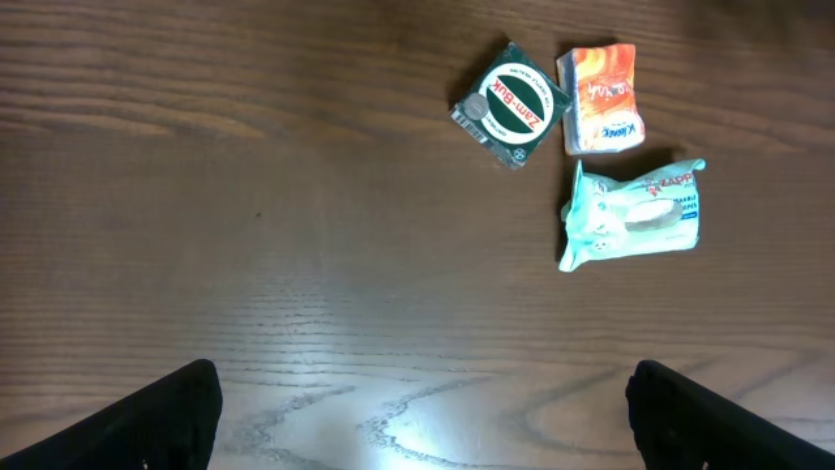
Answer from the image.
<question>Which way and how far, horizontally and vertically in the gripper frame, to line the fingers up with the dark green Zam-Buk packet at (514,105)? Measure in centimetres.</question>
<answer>Right 6.6 cm, up 2.4 cm</answer>
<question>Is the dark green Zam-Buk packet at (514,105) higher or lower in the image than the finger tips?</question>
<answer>Higher</answer>
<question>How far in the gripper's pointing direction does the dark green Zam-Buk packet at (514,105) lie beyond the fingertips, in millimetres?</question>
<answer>About 237 mm</answer>
